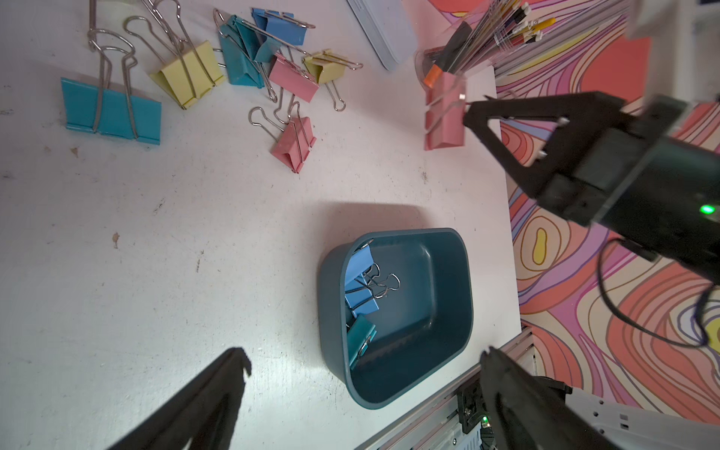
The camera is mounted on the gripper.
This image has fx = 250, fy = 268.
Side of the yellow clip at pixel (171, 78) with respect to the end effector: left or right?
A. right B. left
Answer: B. left
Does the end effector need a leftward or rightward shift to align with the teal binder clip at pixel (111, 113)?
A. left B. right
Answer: A. left
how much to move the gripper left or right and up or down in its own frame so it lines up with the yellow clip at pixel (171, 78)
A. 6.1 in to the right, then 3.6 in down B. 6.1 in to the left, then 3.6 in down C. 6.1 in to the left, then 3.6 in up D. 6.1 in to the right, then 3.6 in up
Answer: C. 6.1 in to the left, then 3.6 in up
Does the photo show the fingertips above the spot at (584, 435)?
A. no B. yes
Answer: B. yes
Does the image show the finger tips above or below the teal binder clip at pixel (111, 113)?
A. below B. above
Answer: A. below
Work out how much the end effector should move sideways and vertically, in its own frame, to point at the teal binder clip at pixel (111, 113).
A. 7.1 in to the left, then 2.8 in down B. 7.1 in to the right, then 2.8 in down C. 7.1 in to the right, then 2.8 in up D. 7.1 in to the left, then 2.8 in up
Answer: D. 7.1 in to the left, then 2.8 in up
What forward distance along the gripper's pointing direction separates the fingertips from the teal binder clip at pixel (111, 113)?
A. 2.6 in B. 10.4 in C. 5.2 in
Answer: C. 5.2 in
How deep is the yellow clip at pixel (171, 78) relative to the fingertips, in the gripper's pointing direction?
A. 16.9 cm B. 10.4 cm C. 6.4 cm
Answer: A. 16.9 cm
